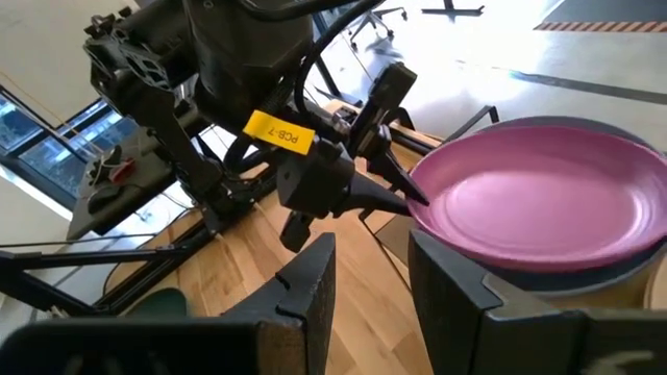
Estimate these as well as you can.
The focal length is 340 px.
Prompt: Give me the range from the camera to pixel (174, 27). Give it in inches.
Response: Around 9.8 inches

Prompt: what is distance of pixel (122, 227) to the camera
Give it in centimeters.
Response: Around 100.9 centimeters

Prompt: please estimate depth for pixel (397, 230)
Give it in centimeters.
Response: Around 36.5 centimeters

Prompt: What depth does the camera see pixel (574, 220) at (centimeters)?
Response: Around 27.4 centimeters

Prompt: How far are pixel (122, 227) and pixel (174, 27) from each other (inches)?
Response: Around 37.8 inches

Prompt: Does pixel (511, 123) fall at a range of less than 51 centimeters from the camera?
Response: Yes

